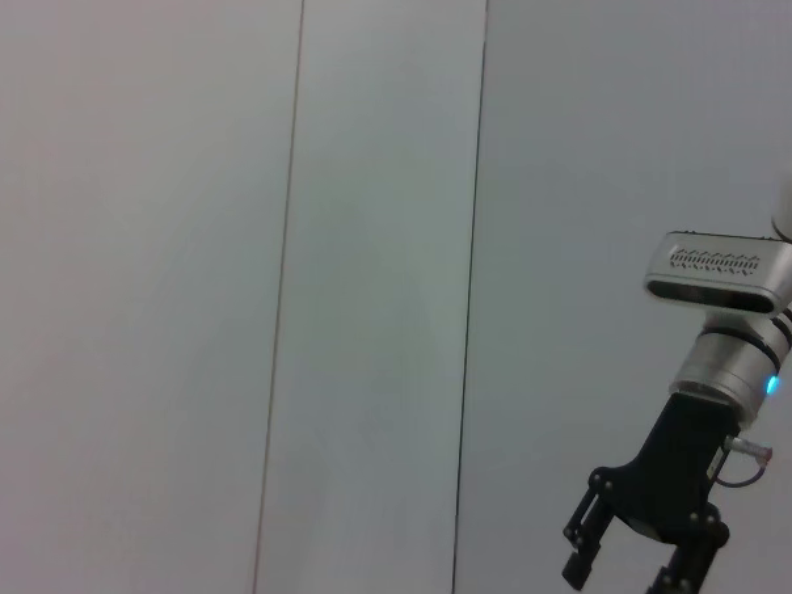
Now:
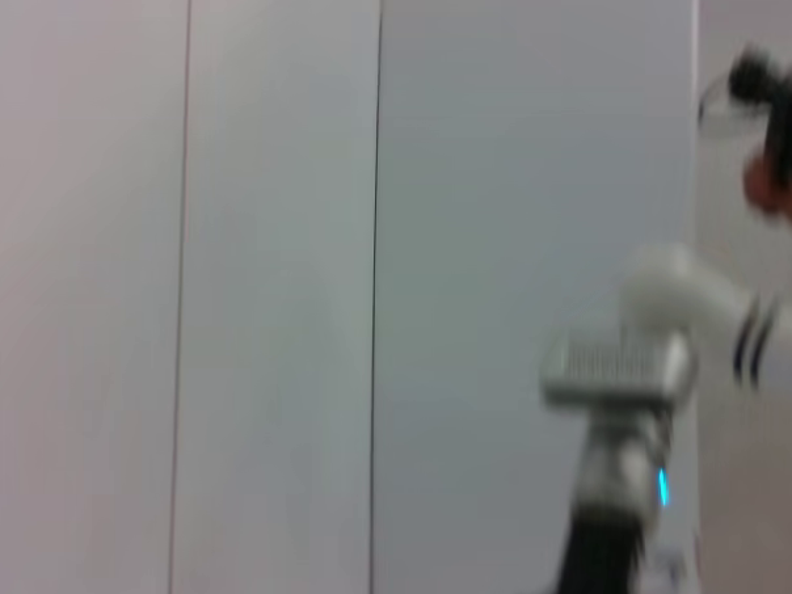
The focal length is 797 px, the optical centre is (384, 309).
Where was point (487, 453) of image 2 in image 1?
[578, 444]
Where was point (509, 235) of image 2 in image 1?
[614, 221]
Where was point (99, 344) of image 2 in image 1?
[204, 295]
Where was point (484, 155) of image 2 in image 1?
[592, 138]
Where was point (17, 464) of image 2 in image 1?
[123, 402]
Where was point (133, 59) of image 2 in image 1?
[251, 20]
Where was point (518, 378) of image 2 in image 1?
[616, 369]
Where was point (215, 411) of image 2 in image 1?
[309, 374]
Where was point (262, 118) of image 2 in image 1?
[370, 89]
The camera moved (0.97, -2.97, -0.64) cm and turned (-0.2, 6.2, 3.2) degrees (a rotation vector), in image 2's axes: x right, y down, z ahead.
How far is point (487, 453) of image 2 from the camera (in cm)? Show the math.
Same point in image 1: (578, 444)
Lens distortion: small
Without the rotation = (578, 444) rotated by (0.2, -6.2, -3.2) degrees = (496, 430)
Parallax in y = 430 − 453 = -23 px
Pixels from centre = 430 − 309 = 121 px
Depth = (focal length × move down − pixels from centre × move ahead) / parallax = (797 × (-2.97) − 121 × (-0.64)) / (-23) = (-2367.09 − (-77.44)) / (-23) = -2289.65 / (-23) = 99.5 cm
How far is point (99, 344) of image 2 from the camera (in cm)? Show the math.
Same point in image 1: (204, 295)
Lens distortion: small
Without the rotation = (204, 295) rotated by (0.2, -6.2, -3.2) degrees = (110, 305)
Parallax in y = 305 − 344 = -39 px
Pixels from centre = 305 − 309 = -4 px
Depth = (focal length × move down − pixels from centre × move ahead) / parallax = (797 × (-2.97) − (-4) × (-0.64)) / (-39) = (-2367.09 − 2.56) / (-39) = -2369.65 / (-39) = 60.8 cm
